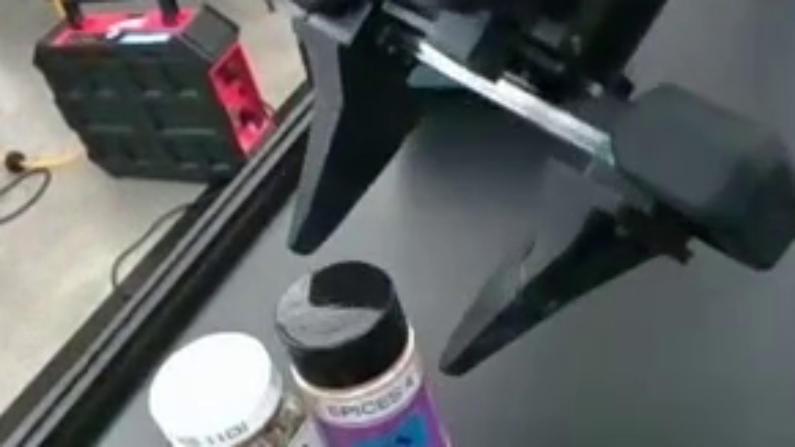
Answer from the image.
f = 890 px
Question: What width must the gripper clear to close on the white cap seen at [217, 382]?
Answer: 0.044 m

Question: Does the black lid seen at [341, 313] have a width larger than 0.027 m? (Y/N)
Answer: Y

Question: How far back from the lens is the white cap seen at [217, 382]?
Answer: 0.304 m

